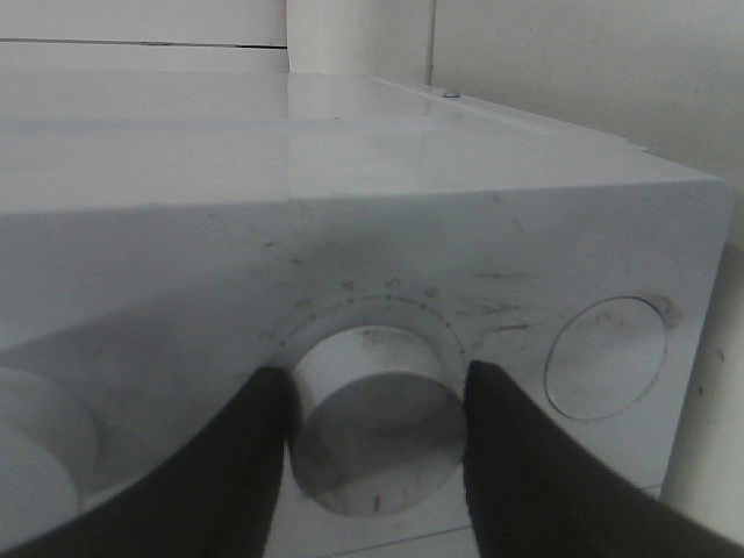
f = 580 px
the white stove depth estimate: 4.2 inches
